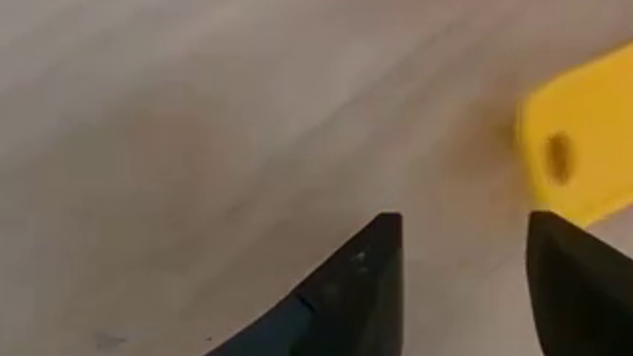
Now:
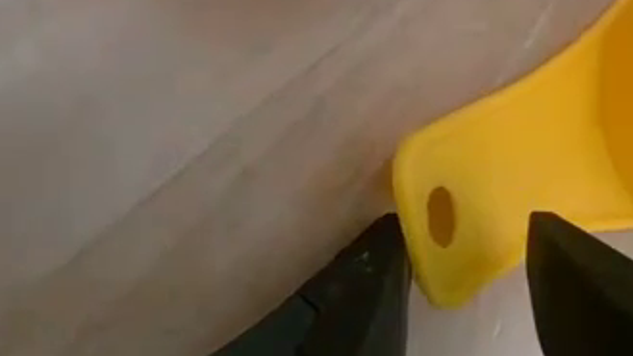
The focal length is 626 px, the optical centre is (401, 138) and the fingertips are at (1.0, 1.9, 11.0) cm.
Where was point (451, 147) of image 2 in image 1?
[569, 99]
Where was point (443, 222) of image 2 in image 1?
[561, 164]
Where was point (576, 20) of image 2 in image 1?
out of view
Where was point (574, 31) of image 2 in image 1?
out of view
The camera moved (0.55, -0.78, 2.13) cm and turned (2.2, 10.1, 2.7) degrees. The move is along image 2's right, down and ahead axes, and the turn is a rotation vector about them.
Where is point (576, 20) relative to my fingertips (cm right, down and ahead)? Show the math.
Match in image 1: out of view, so can't triangulate
Depth ≈ 14.0 cm
Right of the camera = (x - centre x) * depth / focal length = (576 - 401) * 14.0 / 626 = 3.9 cm
Down from the camera = (y - centre y) * depth / focal length = (20 - 138) * 14.0 / 626 = -2.6 cm
Offset = (right, down, depth) - fingertips = (3.9, -2.6, 14.0) - (1.0, 1.9, 11.0) = (2.9, -4.5, 3.0) cm
If I closed now, would that point be between the fingertips? no
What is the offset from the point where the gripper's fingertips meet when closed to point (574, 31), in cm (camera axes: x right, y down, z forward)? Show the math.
Match in image 1: out of view, so can't triangulate
Depth ≈ 14.0 cm
Right of the camera = (x - centre x) * depth / focal length = (574 - 401) * 14.0 / 626 = 3.9 cm
Down from the camera = (y - centre y) * depth / focal length = (31 - 138) * 14.0 / 626 = -2.4 cm
Offset = (right, down, depth) - fingertips = (3.9, -2.4, 14.0) - (1.0, 1.9, 11.0) = (2.9, -4.3, 3.0) cm
If I closed now, would that point be between the fingertips? no
